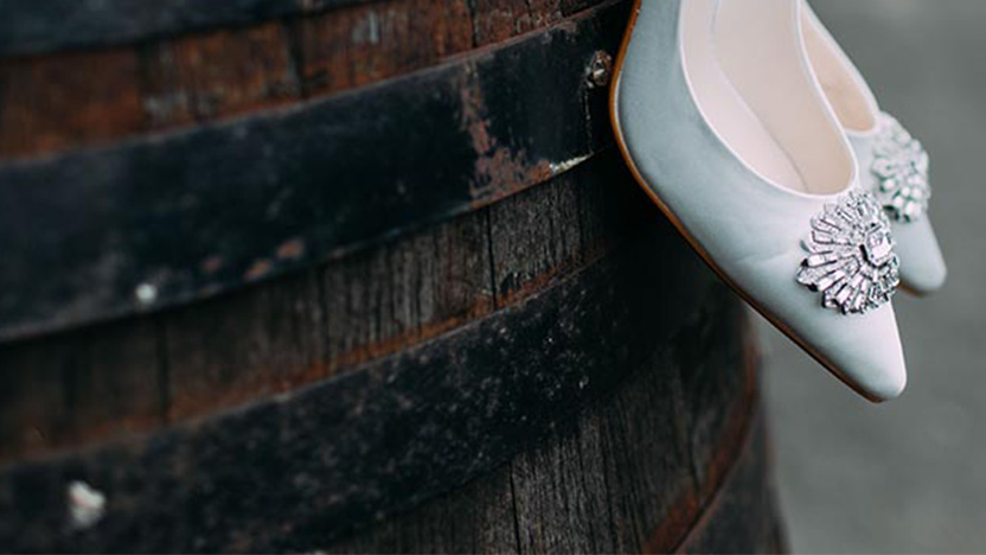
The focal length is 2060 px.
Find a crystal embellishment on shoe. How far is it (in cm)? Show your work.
Pixel: (850, 255)
Endpoints: (849, 192), (853, 312)
Apparent span = √((853 - 849)² + (312 - 192)²) = 120 px
Actual span ≈ 3.4 cm
Distance = focal length × actual span / apparent span = 2060 × 3.4 / 120 = 58.4 cm
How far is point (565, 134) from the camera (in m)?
0.564
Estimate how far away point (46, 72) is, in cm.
47.7
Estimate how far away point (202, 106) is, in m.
0.492
